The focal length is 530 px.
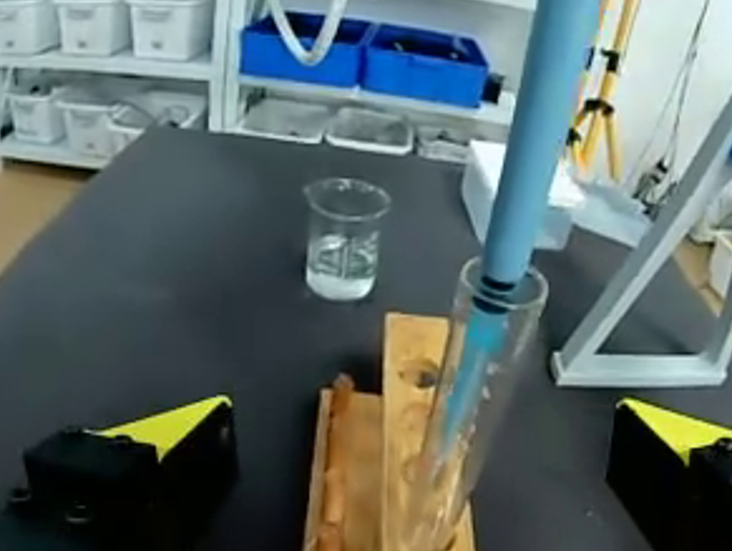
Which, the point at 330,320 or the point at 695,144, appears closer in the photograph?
the point at 330,320

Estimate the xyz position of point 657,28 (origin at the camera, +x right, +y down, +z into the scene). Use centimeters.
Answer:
(133.6, -112.8, 199.0)

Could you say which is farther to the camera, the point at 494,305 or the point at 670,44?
the point at 670,44

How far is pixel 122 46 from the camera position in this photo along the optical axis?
1.80m

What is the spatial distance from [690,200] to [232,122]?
1.79 m

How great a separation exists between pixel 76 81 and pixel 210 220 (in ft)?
6.69

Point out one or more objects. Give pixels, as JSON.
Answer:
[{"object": "clear test tube", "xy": [456, 413]}, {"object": "beaker", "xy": [345, 237]}]

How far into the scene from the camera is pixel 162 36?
1700 mm

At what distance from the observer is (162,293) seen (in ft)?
1.35

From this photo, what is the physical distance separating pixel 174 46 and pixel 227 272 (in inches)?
64.20

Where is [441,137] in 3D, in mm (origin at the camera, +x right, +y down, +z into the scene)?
(315, -584, 2173)

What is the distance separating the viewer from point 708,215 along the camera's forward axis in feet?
7.49

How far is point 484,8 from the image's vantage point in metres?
2.03

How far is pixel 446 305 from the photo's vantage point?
0.45 m

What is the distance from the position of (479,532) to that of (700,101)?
2694mm

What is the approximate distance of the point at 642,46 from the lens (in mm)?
2047

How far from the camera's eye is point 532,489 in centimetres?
30.2

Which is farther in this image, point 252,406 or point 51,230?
point 51,230
